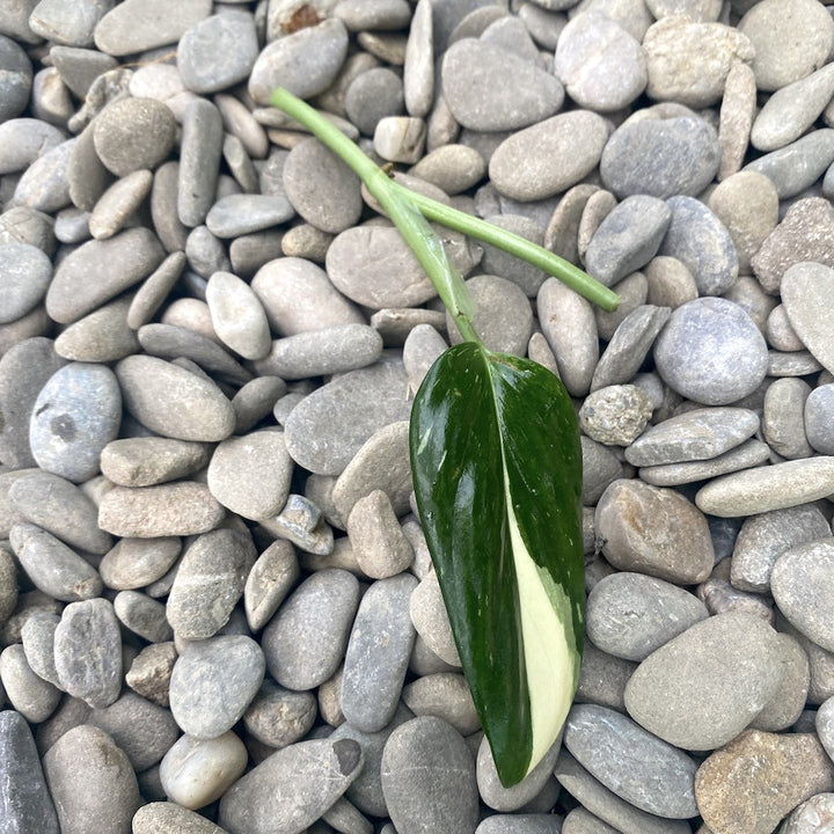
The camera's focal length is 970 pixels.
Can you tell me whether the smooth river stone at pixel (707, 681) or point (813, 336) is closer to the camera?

smooth river stone at pixel (707, 681)

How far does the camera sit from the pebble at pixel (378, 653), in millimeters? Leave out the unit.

317

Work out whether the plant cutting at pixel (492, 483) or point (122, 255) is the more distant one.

point (122, 255)

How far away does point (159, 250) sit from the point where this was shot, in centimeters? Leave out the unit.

39.1

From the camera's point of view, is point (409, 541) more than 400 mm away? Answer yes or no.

no

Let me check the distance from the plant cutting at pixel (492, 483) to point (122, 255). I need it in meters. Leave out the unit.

0.183

